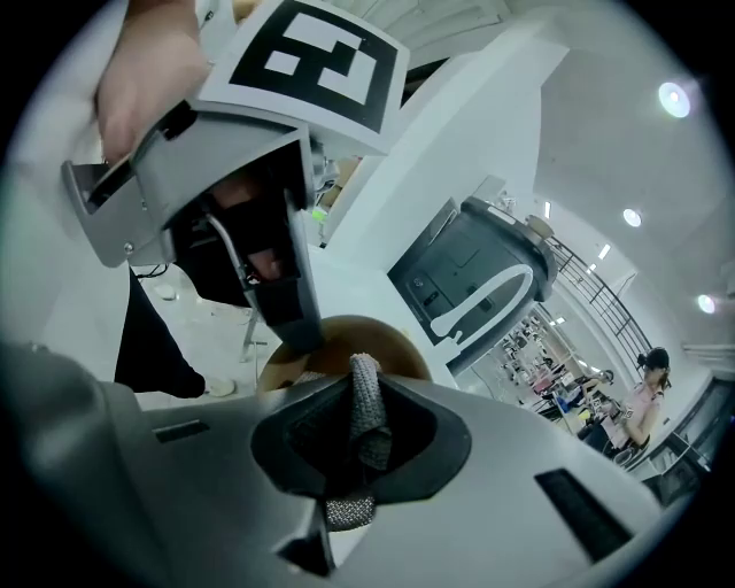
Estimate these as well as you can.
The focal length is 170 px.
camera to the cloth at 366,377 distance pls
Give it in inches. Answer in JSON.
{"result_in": 3.1}
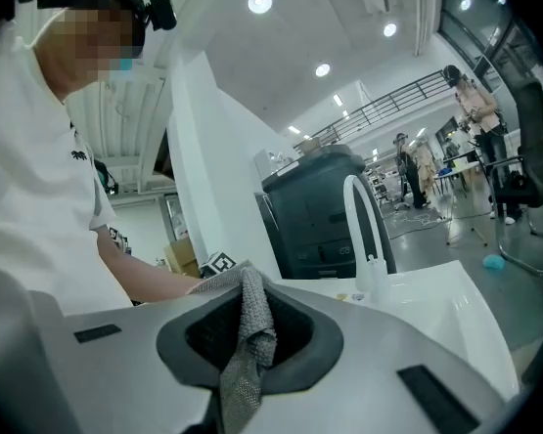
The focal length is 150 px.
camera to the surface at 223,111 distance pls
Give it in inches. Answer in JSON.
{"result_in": 28.8}
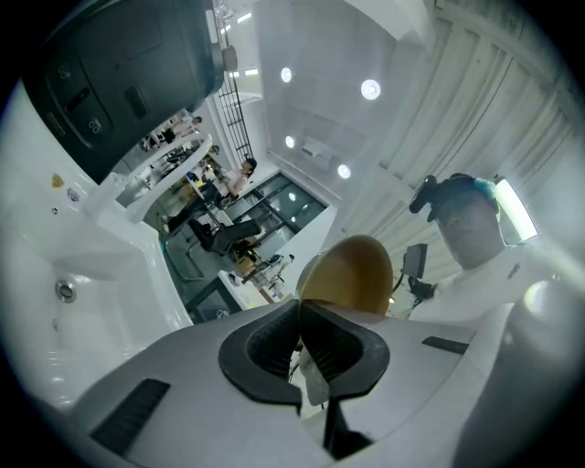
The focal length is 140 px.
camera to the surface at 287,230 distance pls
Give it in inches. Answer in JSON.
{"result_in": 211.3}
